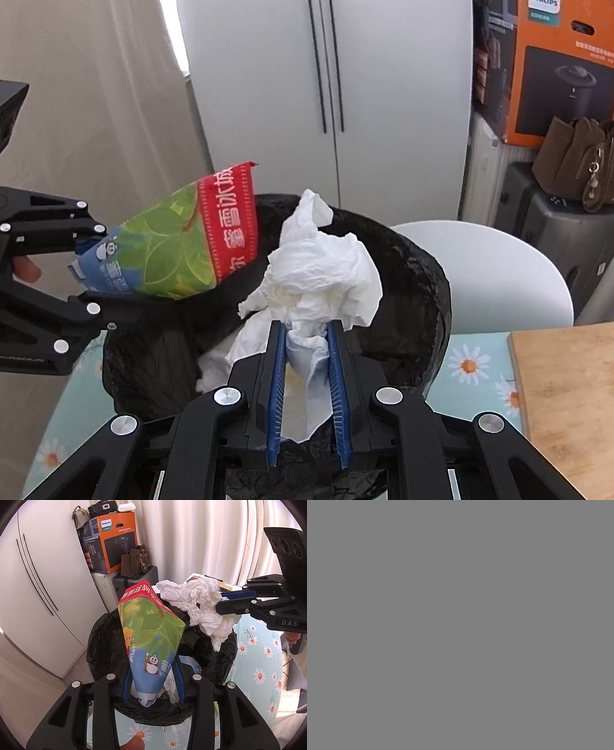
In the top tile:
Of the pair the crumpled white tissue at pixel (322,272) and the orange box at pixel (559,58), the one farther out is the orange box.
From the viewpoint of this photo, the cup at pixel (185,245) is 15.8cm away.
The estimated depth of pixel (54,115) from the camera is 52.5cm.
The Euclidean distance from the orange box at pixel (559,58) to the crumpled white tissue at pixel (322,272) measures 97.5cm.
